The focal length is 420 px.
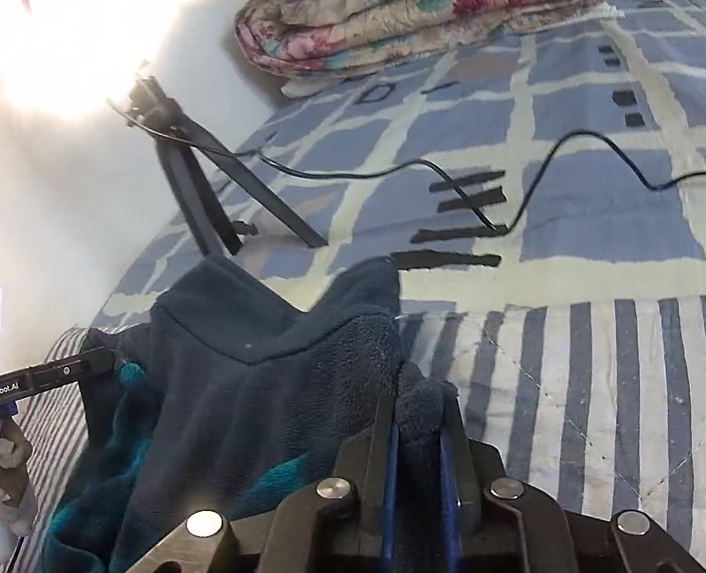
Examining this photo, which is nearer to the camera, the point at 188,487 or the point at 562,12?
the point at 188,487

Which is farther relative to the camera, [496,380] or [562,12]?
[562,12]

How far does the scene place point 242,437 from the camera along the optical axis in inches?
7.59

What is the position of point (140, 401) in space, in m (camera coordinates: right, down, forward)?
(-0.145, 0.075, 0.251)

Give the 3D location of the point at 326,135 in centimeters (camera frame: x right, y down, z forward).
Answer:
(-4.1, -21.3, 57.1)

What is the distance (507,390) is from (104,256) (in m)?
0.639

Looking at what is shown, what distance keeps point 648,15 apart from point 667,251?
59.8 cm

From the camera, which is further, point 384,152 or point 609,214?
point 384,152

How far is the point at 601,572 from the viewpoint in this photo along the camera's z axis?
5.3 centimetres

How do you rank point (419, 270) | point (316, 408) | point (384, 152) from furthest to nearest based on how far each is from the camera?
point (384, 152) > point (419, 270) > point (316, 408)

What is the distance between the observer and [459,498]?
71 mm

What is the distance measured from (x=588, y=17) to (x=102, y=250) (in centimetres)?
87.7

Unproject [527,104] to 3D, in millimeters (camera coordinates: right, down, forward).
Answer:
(173, -191, 378)

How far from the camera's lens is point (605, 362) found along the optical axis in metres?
0.160

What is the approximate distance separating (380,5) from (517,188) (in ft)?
1.852

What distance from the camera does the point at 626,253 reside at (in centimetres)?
20.0

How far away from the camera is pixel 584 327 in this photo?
17.7 cm

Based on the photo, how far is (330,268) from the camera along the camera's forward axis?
0.325 m

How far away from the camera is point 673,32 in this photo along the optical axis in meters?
0.379

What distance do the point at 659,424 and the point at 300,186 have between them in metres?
0.430

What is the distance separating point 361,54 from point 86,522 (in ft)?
2.628

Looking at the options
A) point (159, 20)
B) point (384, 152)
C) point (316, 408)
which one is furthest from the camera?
point (159, 20)

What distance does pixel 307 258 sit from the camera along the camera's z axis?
351 millimetres
